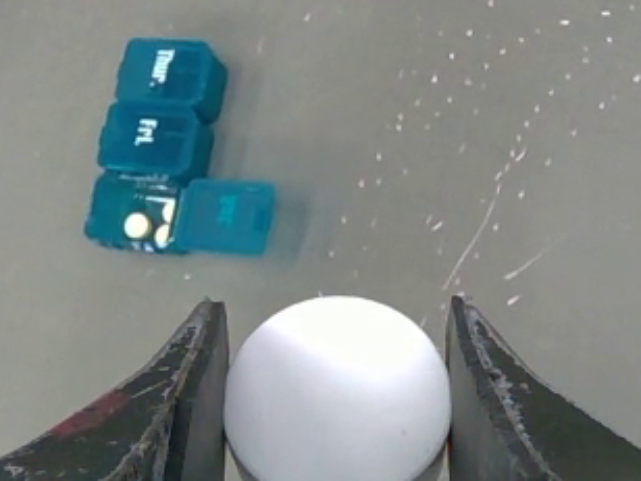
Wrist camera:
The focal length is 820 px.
Tell me how far into the scene the surface at (298, 448) sits, measured from the camera. Answer: 12.9 cm.
Going by depth from the camera, is the surface at (11, 7) the nearer one relative to the surface at (479, 194)? (Y/N) Answer: N.
distance from camera to the surface at (21, 84)? Answer: 38.3 cm.
What depth would a depth sensor at the camera report for the surface at (73, 340)? Answer: 34.4 cm.
Estimate the camera's range to the surface at (96, 305). Answer: 34.4 cm.
Please report the distance between the lens and the surface at (381, 242). Answer: 31.5 cm.
